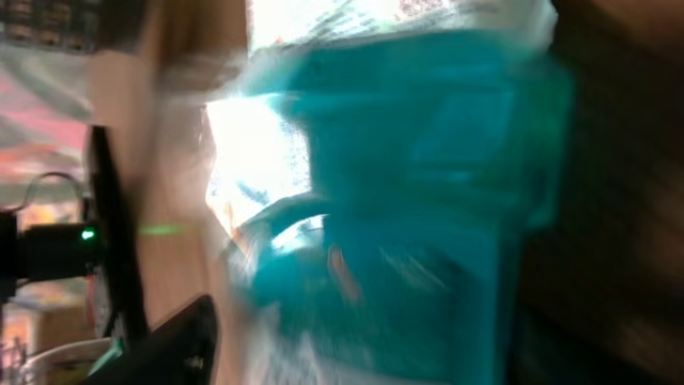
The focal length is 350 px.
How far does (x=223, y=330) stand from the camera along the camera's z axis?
0.23 meters

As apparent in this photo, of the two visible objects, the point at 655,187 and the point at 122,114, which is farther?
the point at 122,114

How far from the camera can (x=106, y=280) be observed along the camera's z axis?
36.4 centimetres

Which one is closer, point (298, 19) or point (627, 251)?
point (627, 251)

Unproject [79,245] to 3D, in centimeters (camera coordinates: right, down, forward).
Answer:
(-28.5, 6.0, 37.8)

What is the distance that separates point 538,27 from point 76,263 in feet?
1.50

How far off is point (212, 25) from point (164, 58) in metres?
0.10

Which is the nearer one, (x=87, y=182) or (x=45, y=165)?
(x=87, y=182)

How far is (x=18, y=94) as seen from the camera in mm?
652

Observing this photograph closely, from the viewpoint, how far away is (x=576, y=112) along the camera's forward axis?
0.09 metres

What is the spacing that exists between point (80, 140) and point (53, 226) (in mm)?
482

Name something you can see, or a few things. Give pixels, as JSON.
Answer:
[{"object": "blurred teal bottle", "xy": [428, 215]}]

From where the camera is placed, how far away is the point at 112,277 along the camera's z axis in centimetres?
36.8

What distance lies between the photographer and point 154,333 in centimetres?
7.3

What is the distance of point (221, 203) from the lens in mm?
228

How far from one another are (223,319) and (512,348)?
19.2 cm

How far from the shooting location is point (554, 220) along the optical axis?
0.302 feet

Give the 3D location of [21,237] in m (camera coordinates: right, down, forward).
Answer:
(-0.327, 0.048, 0.355)
